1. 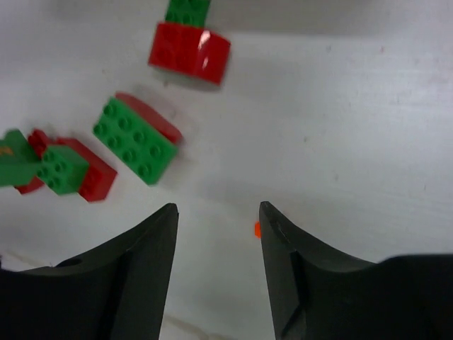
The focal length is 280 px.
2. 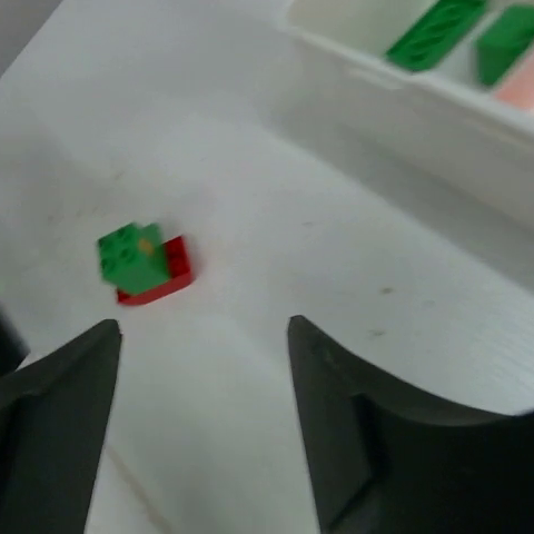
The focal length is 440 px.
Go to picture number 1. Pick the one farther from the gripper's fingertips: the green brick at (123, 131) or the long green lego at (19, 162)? the long green lego
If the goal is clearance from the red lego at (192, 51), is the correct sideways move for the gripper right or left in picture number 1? right
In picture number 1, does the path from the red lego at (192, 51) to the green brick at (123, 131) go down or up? down
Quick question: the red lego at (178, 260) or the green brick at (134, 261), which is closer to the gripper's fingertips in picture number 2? the green brick
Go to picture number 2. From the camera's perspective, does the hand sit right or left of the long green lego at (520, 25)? left
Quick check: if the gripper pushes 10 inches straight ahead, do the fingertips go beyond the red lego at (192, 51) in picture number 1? yes
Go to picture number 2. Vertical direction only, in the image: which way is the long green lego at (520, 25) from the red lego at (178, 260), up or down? up
